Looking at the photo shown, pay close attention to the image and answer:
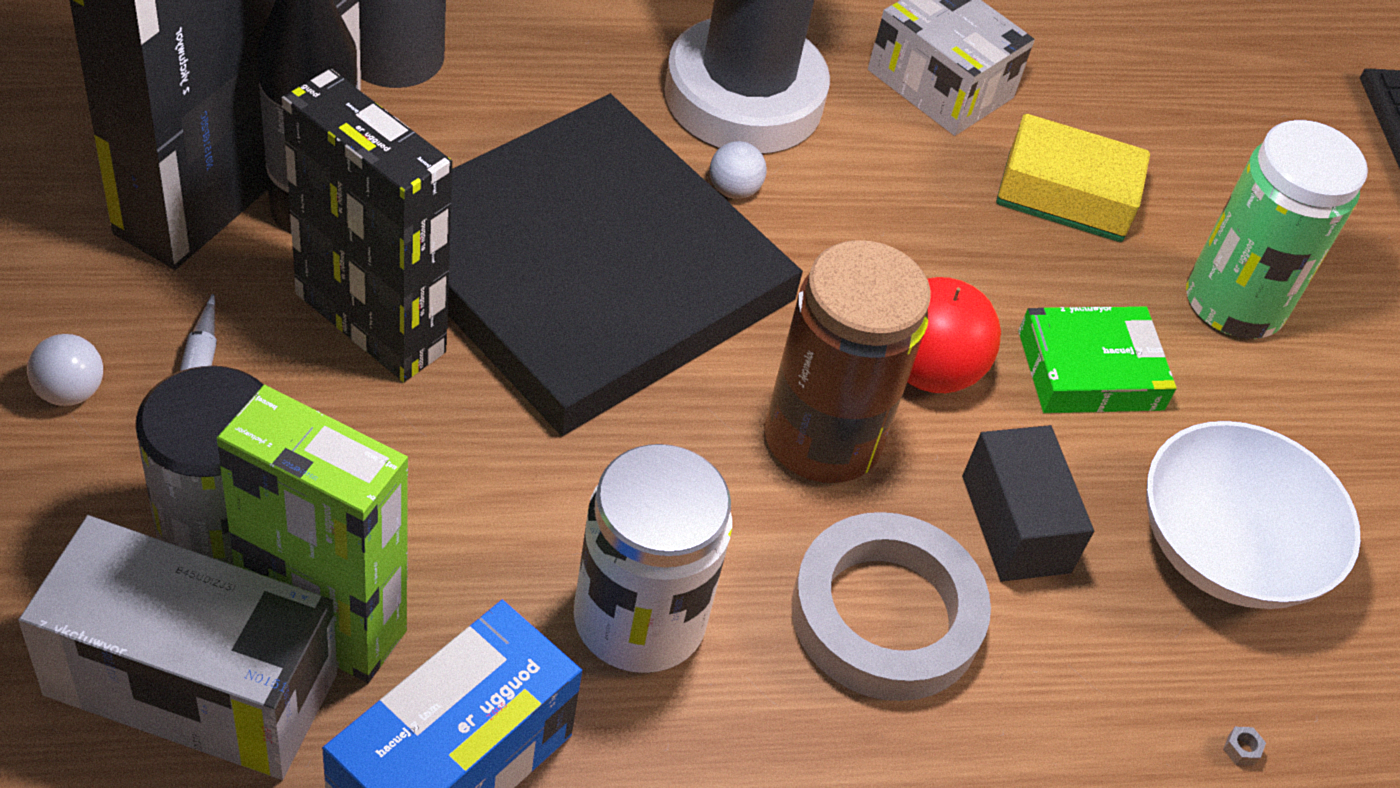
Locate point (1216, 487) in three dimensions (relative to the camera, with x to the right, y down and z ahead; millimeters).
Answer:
(331, 60, 1135)

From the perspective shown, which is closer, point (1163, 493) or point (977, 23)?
point (1163, 493)

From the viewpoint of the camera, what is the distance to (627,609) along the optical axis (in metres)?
0.952

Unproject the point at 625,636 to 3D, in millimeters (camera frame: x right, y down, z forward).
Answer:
(-41, 133, 973)

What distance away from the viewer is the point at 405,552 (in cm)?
93.7

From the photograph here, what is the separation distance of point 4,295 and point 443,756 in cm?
45.7

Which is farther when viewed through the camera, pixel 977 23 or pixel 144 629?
pixel 977 23

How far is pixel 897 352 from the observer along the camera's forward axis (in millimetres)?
1008

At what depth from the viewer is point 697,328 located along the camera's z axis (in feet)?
3.711

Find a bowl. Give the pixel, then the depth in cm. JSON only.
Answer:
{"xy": [1251, 515], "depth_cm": 113.0}

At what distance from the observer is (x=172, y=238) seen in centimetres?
112.1

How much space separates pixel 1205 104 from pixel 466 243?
0.607 meters

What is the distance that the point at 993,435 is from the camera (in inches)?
42.75

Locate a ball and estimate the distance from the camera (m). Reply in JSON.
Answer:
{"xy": [738, 169], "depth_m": 1.220}

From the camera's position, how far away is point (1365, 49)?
1452mm

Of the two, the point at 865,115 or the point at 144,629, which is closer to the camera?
the point at 144,629

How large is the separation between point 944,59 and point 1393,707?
0.542m

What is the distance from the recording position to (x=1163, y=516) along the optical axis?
3.644 ft

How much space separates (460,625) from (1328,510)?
0.542m
